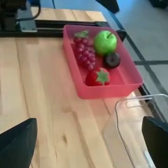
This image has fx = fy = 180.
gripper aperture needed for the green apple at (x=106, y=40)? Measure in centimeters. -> Best guess: 8 centimeters.
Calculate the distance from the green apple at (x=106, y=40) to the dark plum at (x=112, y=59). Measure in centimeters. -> Around 7 centimeters, point to point.
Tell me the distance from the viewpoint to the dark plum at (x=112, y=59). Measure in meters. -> Estimated at 0.57 meters.
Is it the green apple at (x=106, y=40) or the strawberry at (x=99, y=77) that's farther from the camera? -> The green apple is further away.
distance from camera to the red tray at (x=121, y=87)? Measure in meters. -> Its depth is about 0.48 meters.
